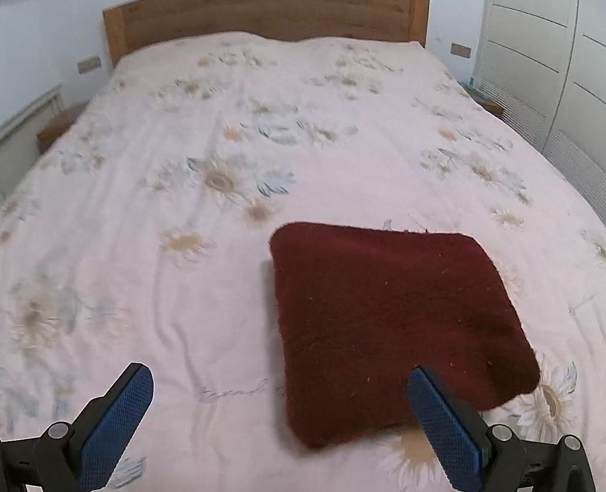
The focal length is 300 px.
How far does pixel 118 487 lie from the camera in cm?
18.1

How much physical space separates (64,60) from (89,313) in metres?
1.984

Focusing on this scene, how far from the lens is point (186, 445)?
0.226m

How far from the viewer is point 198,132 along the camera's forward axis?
2.179 ft

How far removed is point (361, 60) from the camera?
113.4cm

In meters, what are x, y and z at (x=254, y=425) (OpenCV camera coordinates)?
(-0.044, 0.170, 0.249)

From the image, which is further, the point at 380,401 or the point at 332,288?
the point at 332,288

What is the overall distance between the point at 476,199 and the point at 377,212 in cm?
23.1

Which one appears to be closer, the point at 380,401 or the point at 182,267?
the point at 380,401

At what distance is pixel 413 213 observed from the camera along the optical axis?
0.470 meters

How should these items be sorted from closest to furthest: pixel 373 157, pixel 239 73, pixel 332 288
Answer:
pixel 332 288
pixel 373 157
pixel 239 73

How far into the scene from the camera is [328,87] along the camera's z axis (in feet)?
3.126

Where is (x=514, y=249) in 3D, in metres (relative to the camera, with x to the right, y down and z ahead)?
(0.364, -0.003, 0.430)

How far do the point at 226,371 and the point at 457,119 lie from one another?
987 mm

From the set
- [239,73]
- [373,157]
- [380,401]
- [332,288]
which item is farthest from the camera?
[239,73]

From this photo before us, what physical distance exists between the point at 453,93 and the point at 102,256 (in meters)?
1.379

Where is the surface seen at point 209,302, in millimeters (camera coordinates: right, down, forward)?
(-110, 66, 339)

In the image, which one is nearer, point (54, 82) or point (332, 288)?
point (332, 288)

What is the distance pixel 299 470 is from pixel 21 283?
0.485m

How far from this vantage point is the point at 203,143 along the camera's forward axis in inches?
24.47

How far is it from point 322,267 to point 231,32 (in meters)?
1.537

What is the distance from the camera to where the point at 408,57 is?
124.7 centimetres

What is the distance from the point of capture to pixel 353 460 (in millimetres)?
227
